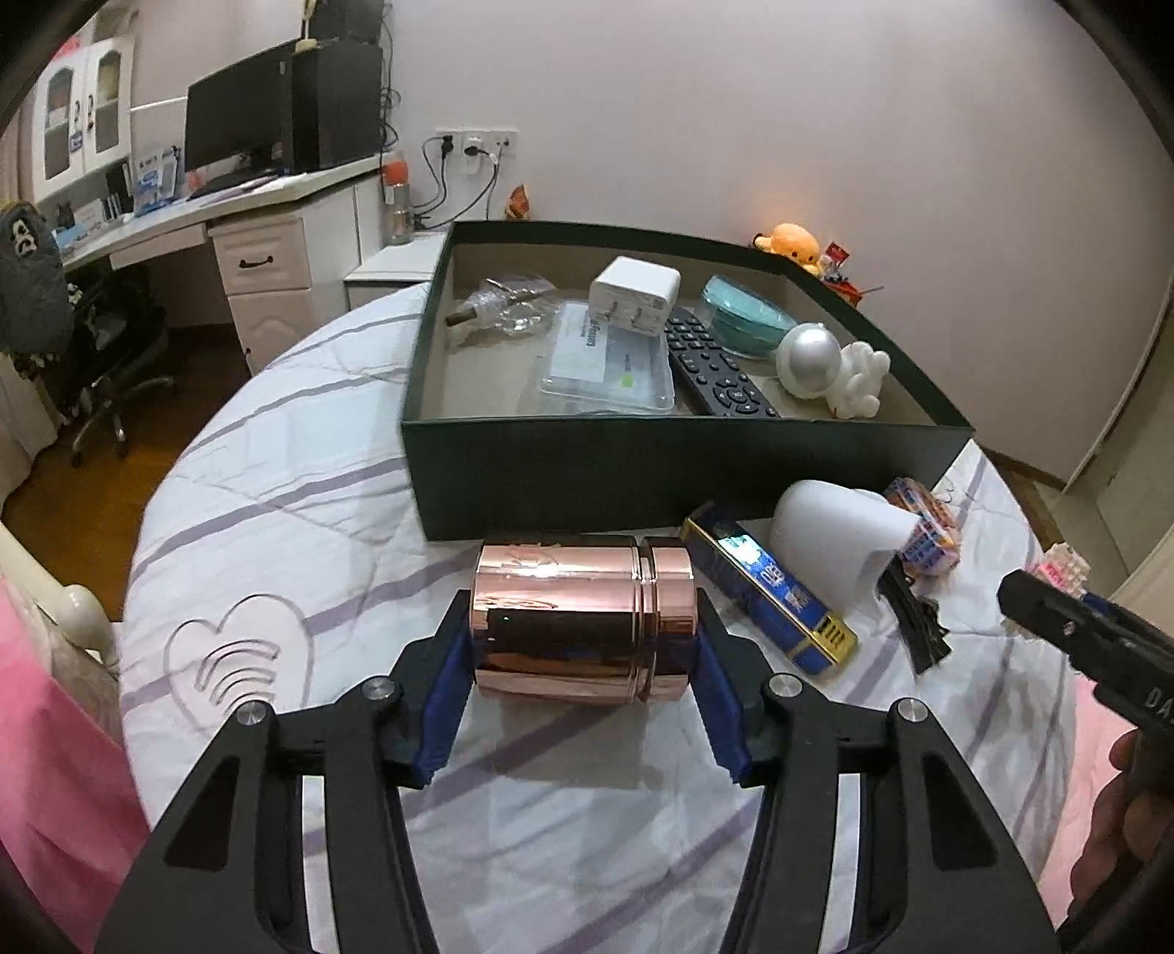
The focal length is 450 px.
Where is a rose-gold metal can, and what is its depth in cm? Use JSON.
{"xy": [569, 617], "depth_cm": 9.7}
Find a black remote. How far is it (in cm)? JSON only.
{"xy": [719, 389], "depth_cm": 22.6}
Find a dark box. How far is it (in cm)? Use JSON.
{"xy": [491, 465], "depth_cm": 13.8}
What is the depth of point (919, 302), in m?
1.195
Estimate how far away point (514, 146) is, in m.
1.038
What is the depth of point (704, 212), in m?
1.142
